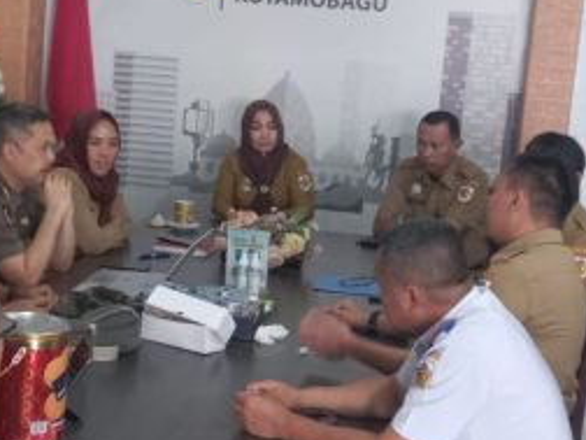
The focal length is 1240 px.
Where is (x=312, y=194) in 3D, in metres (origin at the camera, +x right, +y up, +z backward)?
(0.08, 0.10, -5.07)

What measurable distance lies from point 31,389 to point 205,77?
12.4 feet

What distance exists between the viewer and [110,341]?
2.60 m

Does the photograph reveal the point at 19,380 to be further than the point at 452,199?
No

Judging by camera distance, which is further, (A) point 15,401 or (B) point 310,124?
(B) point 310,124

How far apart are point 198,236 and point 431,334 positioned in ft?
6.61

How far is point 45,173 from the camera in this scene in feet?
12.1

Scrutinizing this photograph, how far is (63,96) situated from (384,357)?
3264mm

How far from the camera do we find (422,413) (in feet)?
6.96

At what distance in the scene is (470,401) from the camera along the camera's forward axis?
2.15 m

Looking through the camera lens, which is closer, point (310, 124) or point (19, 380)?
point (19, 380)

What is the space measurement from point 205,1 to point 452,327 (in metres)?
3.65

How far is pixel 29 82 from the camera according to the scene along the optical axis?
5496 millimetres

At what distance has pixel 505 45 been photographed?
18.0 ft

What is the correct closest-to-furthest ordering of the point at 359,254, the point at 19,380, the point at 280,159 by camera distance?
the point at 19,380, the point at 359,254, the point at 280,159

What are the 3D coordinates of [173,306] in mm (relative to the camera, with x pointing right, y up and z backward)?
(-267, -191, -2749)

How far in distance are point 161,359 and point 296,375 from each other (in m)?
0.29

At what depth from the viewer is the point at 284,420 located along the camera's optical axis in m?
2.18

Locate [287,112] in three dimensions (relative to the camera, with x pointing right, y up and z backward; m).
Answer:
(-0.03, 0.48, -5.61)

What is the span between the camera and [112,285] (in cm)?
327

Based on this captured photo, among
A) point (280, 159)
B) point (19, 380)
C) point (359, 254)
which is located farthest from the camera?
point (280, 159)

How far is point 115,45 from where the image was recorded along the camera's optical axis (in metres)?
5.68

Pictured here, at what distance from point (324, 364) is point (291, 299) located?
70cm
